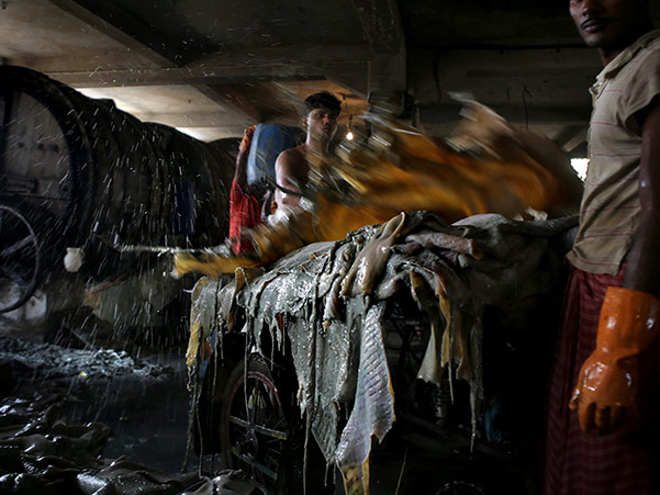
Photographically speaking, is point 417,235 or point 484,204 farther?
point 484,204

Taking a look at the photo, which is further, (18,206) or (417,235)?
(18,206)

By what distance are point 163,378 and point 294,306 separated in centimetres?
497

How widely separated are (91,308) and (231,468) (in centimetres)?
532

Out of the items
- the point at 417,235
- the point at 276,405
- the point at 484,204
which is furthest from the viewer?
the point at 276,405

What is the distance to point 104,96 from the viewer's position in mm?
9824

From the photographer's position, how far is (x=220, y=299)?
11.2 ft

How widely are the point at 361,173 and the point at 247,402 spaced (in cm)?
186

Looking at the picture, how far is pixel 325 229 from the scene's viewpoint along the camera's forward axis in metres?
3.17

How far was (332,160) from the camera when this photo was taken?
2913 mm

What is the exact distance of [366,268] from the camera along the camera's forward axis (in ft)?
6.44

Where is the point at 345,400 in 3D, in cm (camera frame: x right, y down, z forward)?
(7, 66, 206)

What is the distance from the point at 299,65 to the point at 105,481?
543 centimetres

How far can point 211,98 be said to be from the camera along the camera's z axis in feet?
27.8

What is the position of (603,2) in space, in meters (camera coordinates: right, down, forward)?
(0.95, -0.85, 1.68)

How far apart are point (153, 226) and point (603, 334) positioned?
740 cm

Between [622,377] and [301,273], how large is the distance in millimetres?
1604

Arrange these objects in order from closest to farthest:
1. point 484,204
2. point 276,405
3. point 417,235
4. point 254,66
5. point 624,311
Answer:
point 624,311 < point 417,235 < point 484,204 < point 276,405 < point 254,66

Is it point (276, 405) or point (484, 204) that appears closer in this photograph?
point (484, 204)

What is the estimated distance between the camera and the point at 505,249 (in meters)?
1.87

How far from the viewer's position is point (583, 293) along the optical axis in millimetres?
1684

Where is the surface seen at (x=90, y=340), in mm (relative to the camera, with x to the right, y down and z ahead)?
(-3960, 1543, 7684)

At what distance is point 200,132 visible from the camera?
13.0 m
